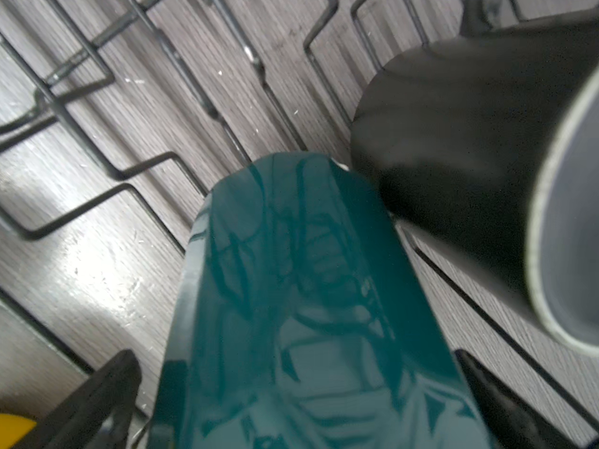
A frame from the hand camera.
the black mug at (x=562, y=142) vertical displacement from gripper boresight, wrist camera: 66 mm up
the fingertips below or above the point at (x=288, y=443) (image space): above
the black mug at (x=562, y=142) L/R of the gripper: right
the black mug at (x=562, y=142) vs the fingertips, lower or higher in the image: higher
